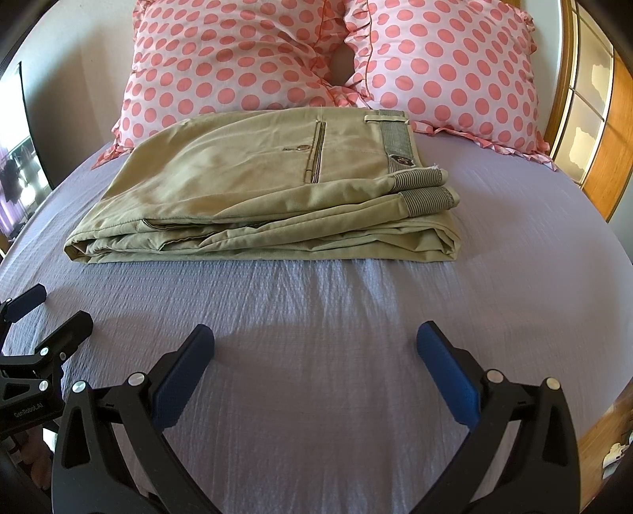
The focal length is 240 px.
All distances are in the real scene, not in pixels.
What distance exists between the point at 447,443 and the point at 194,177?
236mm

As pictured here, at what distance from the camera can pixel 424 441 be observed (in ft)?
0.244

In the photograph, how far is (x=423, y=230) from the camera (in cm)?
14.0

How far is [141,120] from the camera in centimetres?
29.6

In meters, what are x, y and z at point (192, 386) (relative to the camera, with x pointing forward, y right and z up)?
(0.079, -0.050, -0.052)

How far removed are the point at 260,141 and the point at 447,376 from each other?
239mm

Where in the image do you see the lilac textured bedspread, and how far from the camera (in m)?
(317, 316), 0.118 m

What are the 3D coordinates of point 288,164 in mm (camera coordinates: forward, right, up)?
(181, -22, 73)

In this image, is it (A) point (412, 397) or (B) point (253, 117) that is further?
(B) point (253, 117)

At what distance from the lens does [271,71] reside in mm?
304

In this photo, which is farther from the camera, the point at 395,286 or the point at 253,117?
the point at 253,117

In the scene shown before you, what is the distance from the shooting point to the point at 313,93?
32.8 centimetres

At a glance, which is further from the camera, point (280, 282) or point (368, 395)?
point (280, 282)

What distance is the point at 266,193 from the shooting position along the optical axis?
0.144 metres

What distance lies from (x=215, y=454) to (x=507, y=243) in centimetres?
23.4

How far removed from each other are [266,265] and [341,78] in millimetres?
458

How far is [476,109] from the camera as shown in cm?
27.0

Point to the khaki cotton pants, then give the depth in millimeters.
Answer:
(261, 198), 133 millimeters

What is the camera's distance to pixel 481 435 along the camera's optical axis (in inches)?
1.51
